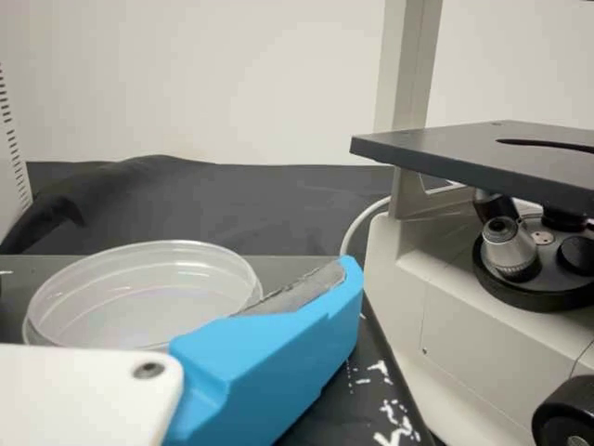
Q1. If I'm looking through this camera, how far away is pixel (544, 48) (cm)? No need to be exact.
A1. about 85 centimetres

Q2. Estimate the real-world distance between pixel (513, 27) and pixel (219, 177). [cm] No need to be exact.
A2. about 68 centimetres

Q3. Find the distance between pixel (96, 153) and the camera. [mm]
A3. about 1017 millimetres

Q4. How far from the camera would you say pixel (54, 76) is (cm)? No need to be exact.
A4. about 94 centimetres

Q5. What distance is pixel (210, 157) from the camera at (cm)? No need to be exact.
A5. about 98 centimetres

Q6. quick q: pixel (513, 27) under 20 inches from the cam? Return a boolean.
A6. false

